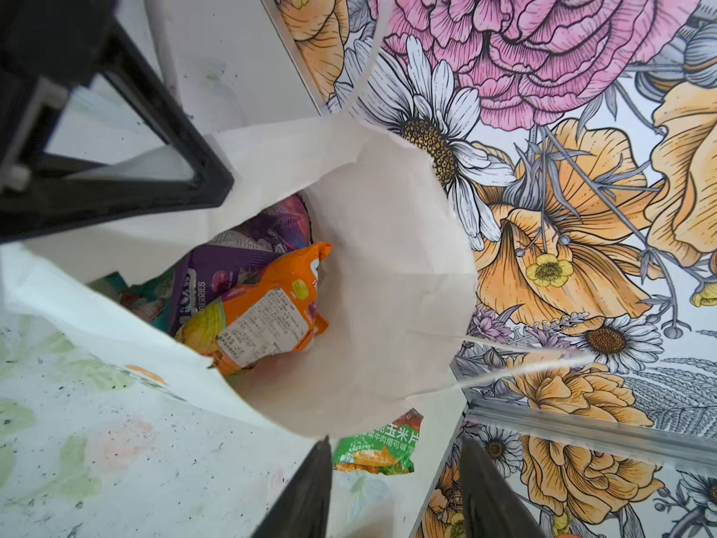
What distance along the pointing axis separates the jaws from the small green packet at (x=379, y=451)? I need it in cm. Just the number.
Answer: 22.6
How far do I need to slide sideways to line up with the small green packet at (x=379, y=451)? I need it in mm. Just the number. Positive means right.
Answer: -21
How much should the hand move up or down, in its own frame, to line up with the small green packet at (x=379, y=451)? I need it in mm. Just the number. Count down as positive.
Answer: 308
